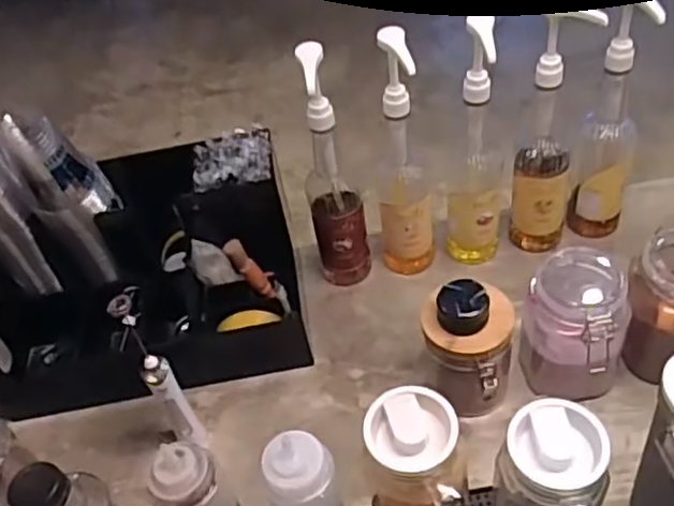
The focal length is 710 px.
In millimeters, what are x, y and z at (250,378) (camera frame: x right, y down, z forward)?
(-113, 165, 932)

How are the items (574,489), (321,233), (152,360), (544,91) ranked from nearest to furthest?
(574,489), (152,360), (544,91), (321,233)

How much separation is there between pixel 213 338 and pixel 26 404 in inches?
11.06

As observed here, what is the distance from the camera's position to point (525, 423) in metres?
0.566

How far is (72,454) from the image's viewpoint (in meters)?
0.880

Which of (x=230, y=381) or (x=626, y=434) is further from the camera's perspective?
(x=230, y=381)

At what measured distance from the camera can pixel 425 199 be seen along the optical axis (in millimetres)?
922

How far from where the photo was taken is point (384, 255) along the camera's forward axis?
1.031m

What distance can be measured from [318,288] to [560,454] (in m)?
0.514

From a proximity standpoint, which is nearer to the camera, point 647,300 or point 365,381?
point 647,300

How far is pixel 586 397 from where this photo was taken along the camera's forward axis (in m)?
0.854

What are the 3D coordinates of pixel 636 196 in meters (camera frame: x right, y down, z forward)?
(0.444, -0.083, 1.052)

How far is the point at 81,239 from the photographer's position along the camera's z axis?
0.885 meters

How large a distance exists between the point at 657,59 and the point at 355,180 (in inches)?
56.82

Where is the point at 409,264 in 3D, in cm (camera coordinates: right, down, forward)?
(10.5, 1.6, 102.8)

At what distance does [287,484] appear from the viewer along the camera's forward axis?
581mm

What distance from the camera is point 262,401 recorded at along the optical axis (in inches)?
35.42

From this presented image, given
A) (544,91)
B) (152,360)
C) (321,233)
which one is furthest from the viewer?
(321,233)

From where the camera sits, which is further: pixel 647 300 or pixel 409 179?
pixel 409 179

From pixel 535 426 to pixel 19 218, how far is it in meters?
0.637

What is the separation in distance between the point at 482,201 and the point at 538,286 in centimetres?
18.1

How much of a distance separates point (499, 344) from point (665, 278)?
0.199 meters

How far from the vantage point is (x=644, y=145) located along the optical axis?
2.435 meters
